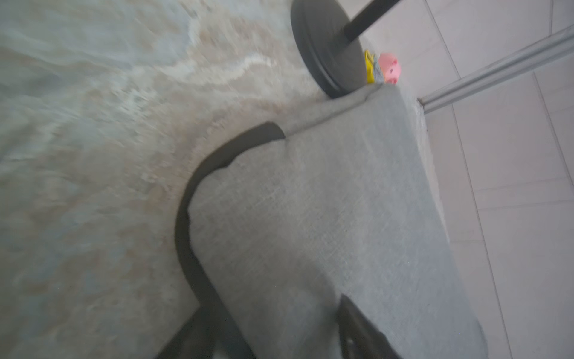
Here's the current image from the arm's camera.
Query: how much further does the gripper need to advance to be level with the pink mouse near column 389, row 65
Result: It's 262 millimeters.
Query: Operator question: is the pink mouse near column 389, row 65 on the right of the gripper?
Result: Yep.
